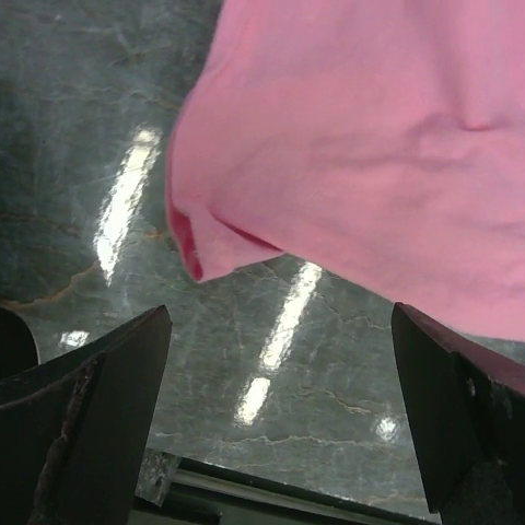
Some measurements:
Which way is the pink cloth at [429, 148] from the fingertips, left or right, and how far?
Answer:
right by 8 cm
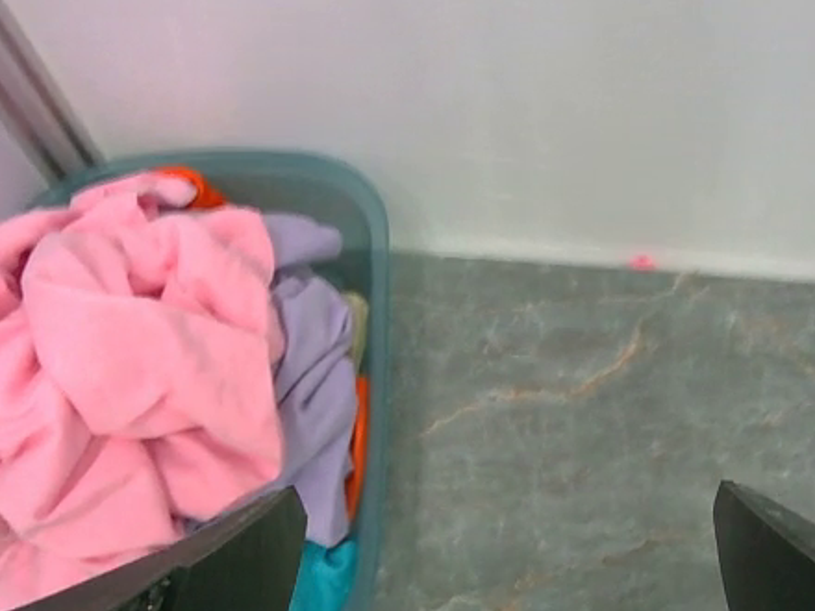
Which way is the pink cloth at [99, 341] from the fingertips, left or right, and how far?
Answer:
left by 18 cm
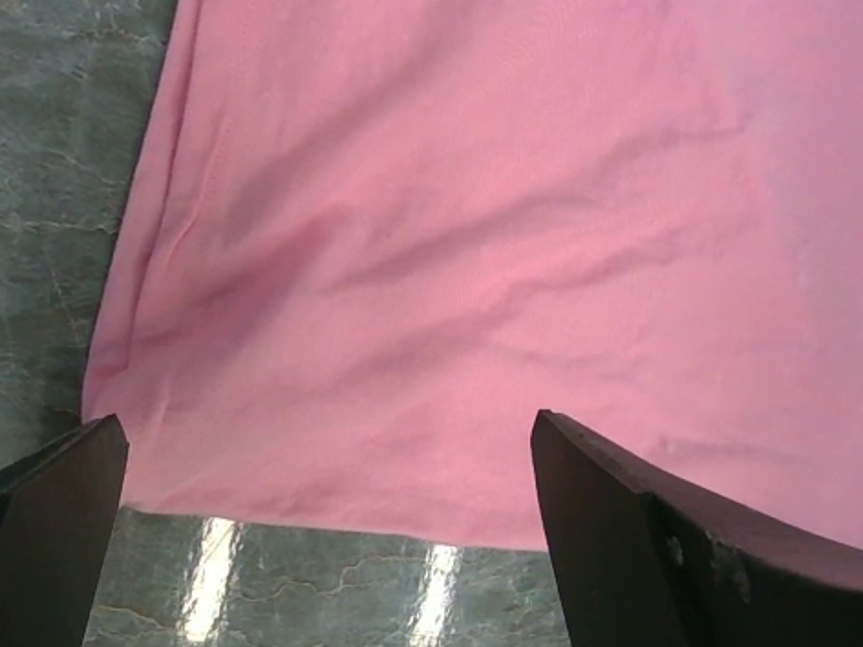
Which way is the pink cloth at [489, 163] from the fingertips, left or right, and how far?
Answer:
right by 6 cm
